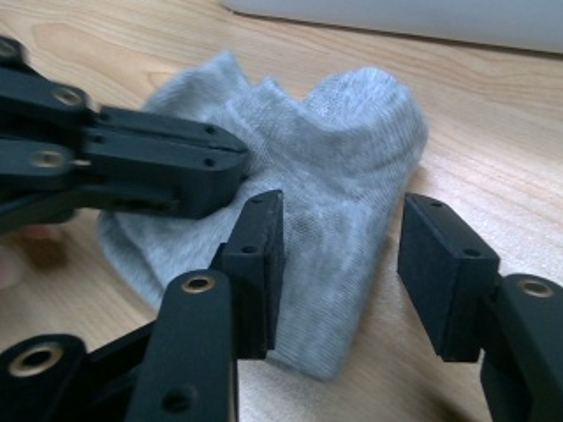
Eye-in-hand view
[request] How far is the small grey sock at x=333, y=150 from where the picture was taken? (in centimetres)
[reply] 9cm
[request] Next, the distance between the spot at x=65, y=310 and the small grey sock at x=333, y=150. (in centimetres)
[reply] 11cm
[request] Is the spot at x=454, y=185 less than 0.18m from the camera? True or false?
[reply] True
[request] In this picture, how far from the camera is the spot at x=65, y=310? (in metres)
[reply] 0.14m
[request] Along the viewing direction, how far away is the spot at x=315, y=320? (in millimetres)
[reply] 87mm
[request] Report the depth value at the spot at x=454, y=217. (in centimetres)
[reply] 8cm
